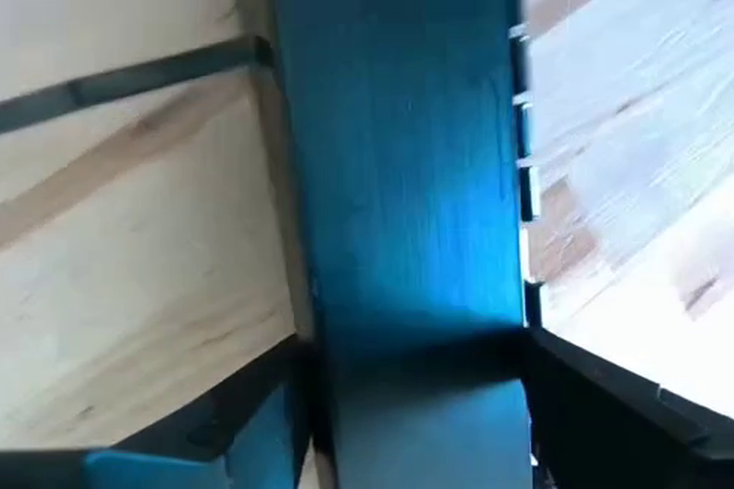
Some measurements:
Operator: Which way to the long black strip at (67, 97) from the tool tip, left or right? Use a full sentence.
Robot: The side of the gripper that the long black strip at (67, 97) is on is the left.
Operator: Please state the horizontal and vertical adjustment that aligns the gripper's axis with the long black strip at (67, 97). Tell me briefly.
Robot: Go 3.5 inches left and 2.1 inches up.
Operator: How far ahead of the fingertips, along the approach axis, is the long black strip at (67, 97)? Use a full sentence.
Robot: Measured along the approach axis, the fingertips are short of the long black strip at (67, 97) by 1.4 inches.
